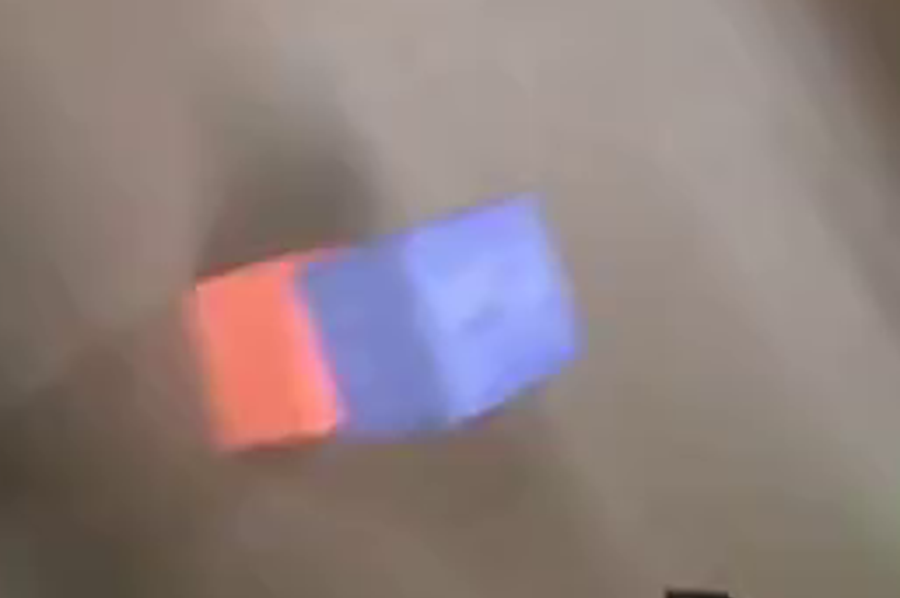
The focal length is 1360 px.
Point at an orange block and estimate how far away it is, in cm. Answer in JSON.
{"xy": [271, 393], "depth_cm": 47.5}
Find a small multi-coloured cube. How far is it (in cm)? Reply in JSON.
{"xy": [400, 333], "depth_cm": 42.5}
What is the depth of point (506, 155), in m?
0.62
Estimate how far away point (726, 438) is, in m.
0.67
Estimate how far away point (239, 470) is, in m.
0.50
